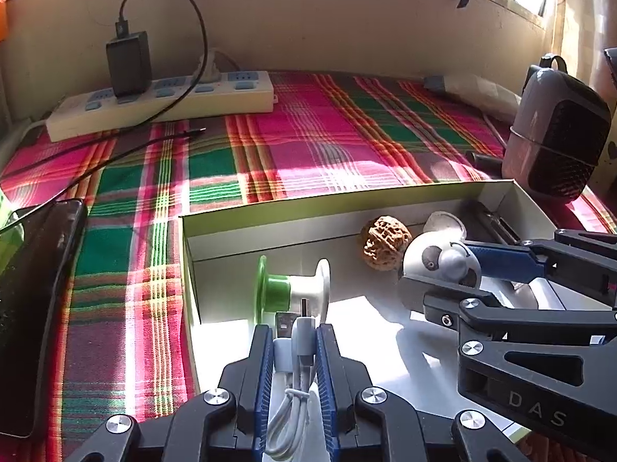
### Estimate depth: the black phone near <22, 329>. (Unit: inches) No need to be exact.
The depth is 5 inches.

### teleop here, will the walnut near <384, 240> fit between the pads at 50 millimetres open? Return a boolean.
true

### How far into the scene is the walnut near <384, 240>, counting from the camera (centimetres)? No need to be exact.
I'd say 17 centimetres.

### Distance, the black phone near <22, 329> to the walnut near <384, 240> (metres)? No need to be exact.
The distance is about 0.20 metres.

